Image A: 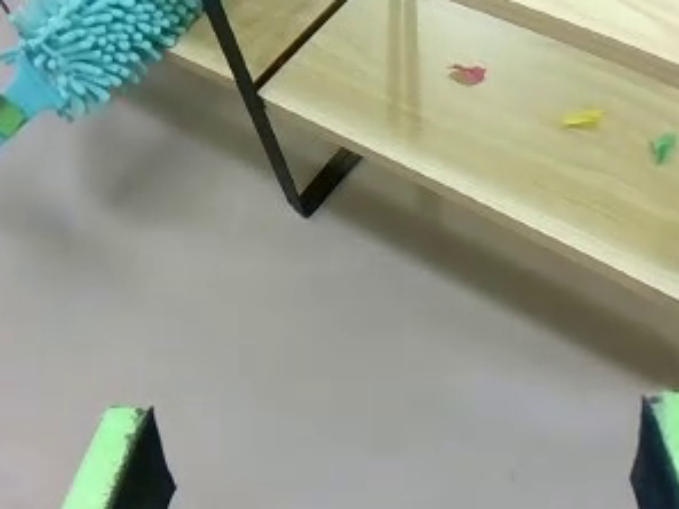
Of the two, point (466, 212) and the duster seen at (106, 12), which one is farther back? Point (466, 212)
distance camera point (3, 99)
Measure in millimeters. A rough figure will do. 575 mm
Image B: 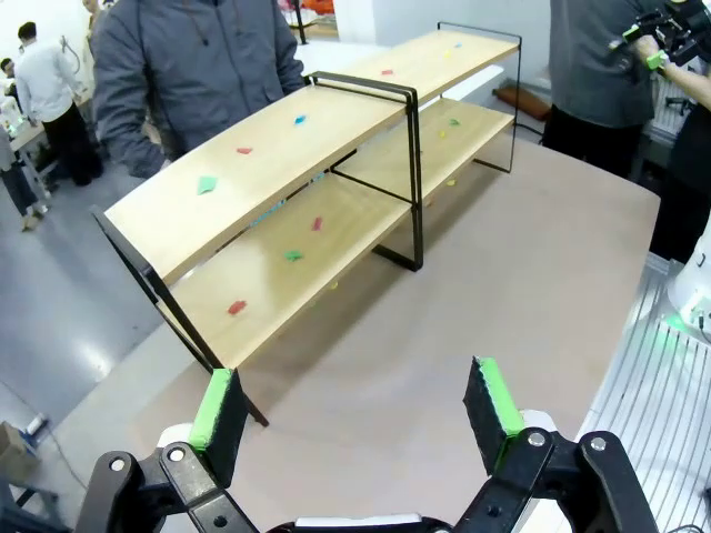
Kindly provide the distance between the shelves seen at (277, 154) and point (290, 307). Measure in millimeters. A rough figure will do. 202 mm
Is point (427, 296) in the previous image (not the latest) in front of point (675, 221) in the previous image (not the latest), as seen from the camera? No
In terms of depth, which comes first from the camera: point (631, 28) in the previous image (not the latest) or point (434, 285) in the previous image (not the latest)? Point (631, 28) in the previous image (not the latest)
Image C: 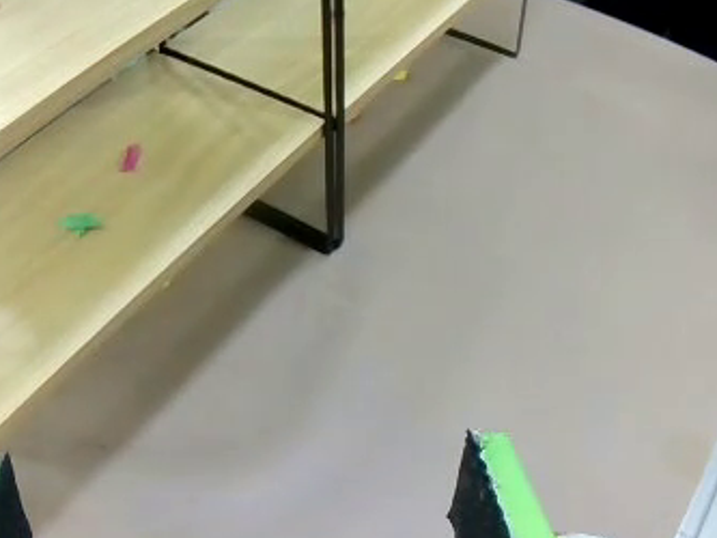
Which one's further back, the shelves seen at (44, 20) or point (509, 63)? Point (509, 63)
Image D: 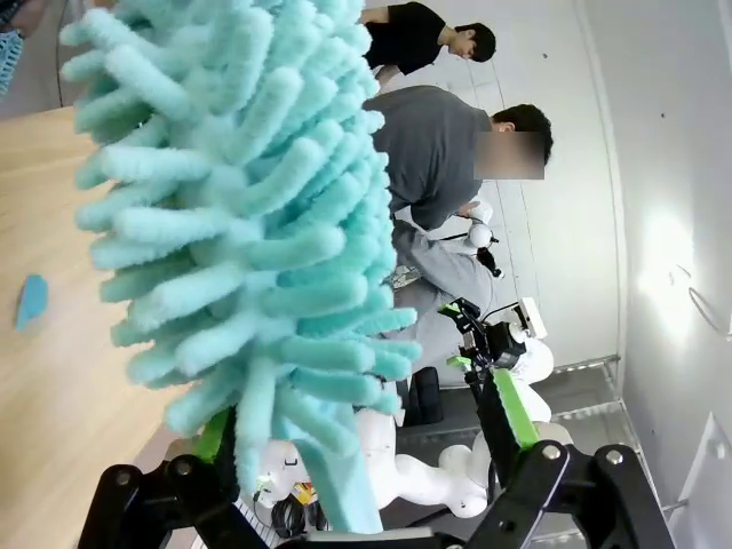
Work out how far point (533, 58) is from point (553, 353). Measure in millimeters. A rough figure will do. 2729 mm
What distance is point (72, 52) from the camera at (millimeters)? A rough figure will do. 1143 mm
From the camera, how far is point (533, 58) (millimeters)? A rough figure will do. 2605 mm
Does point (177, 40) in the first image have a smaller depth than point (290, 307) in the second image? No
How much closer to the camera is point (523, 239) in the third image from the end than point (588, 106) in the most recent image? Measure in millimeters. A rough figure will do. 1879 mm
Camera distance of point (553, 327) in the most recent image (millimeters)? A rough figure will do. 3662 mm
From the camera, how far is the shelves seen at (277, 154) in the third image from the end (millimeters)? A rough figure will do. 469 mm
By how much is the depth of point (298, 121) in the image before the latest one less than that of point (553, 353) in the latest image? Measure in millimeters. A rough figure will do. 3181 mm
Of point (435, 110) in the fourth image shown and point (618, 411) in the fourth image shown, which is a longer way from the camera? Point (618, 411) in the fourth image shown
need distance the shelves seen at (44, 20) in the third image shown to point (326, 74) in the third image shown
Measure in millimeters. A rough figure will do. 241 mm
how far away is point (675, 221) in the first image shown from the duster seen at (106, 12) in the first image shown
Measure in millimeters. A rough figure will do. 444 mm
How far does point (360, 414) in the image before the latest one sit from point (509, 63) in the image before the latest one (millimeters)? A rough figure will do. 534 mm
